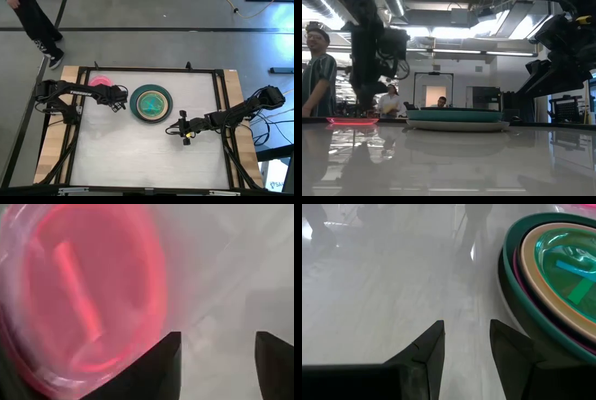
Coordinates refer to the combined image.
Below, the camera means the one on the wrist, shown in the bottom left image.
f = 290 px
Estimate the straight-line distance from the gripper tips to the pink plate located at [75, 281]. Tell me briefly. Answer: Around 134mm to the pink plate located at [75, 281].
